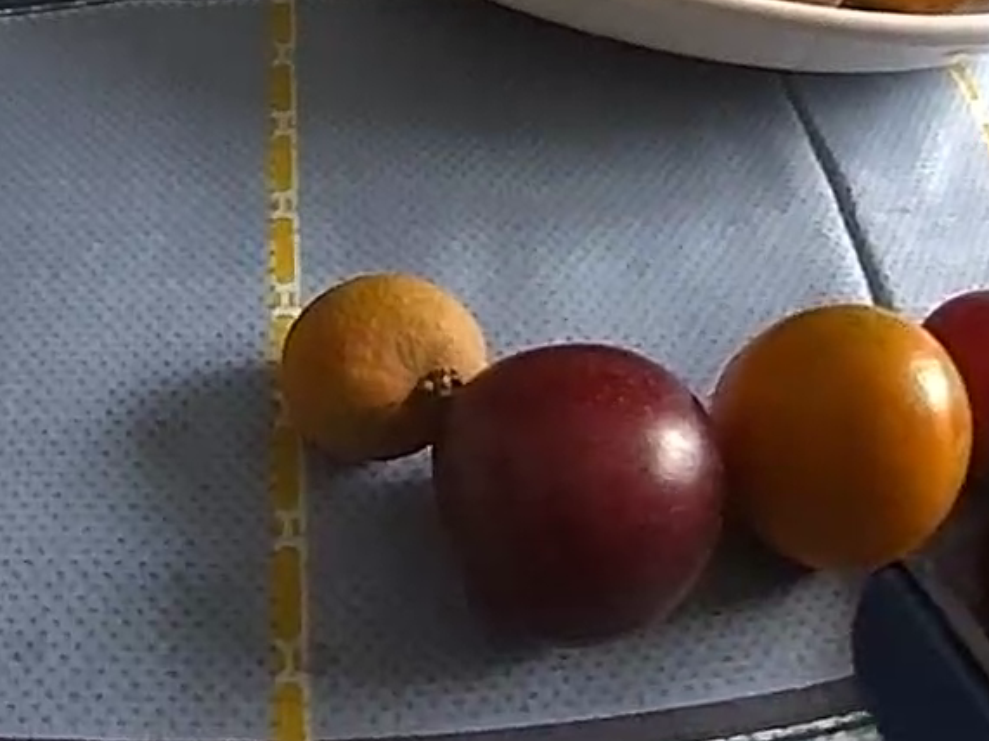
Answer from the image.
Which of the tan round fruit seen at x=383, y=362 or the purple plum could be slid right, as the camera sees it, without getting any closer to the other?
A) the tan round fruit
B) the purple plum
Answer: B)
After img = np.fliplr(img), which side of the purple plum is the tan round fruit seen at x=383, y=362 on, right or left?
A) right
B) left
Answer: A)
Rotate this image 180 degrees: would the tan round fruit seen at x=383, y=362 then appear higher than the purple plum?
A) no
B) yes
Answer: A)
